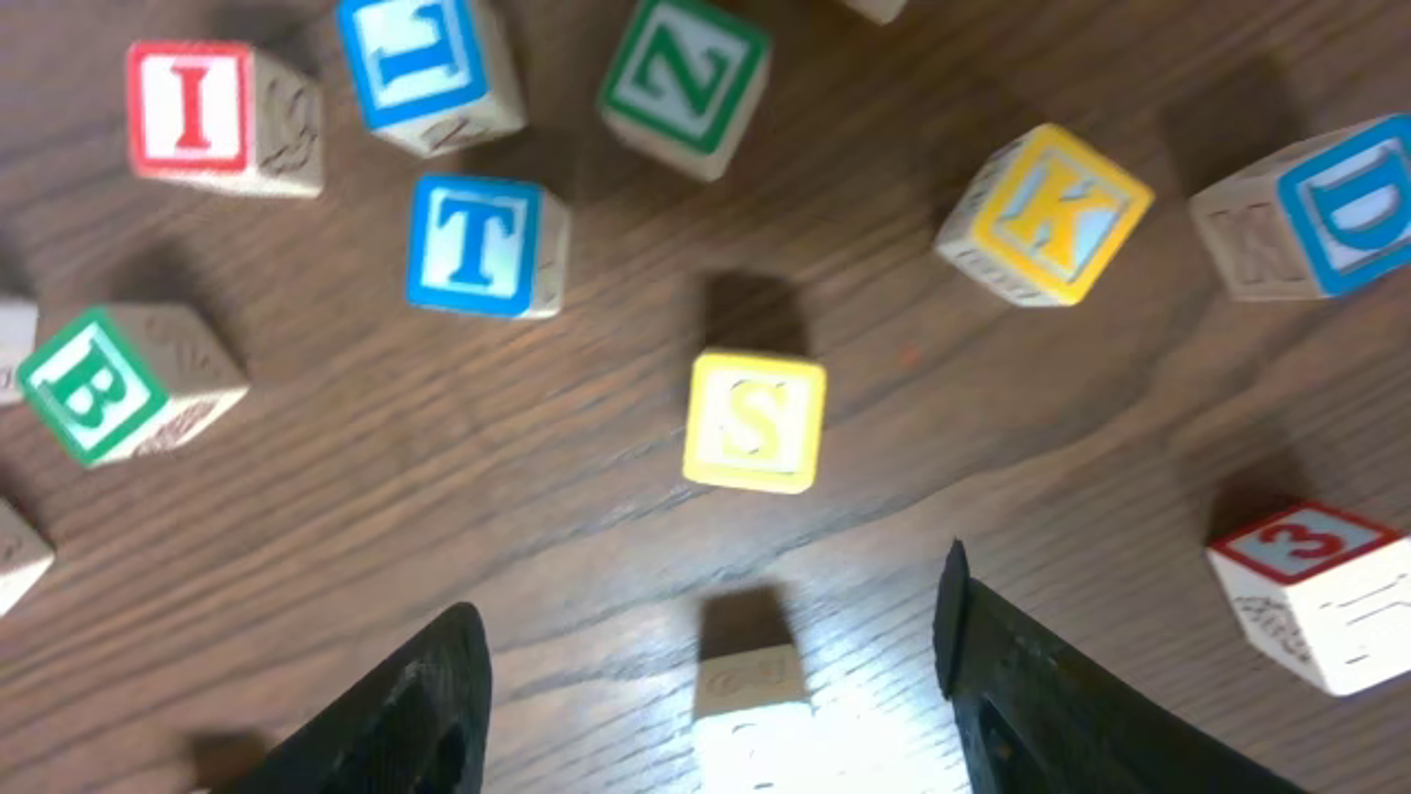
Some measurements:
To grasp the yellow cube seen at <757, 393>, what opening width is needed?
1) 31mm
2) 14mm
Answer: 1
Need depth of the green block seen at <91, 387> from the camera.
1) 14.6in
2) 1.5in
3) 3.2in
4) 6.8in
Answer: 4
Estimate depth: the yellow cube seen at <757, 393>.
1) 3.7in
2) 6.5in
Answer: 2
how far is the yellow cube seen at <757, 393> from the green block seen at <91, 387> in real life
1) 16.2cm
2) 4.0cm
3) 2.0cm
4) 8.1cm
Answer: 1
